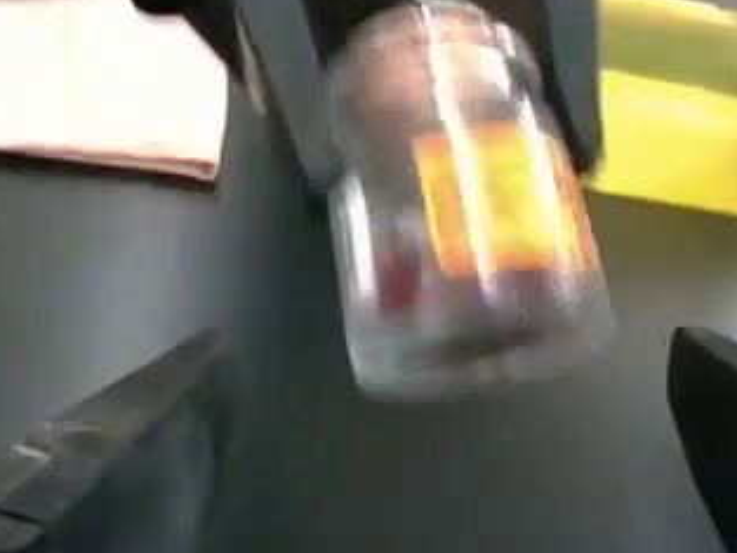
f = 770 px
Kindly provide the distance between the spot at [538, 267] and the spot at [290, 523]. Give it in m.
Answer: 0.197 metres
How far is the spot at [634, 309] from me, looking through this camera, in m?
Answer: 0.400 metres
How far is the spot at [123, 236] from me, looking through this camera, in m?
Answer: 0.358 metres
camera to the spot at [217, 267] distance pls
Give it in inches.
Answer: 14.0 inches
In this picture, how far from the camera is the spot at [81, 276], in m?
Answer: 0.334 metres
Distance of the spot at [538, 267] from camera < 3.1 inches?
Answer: No
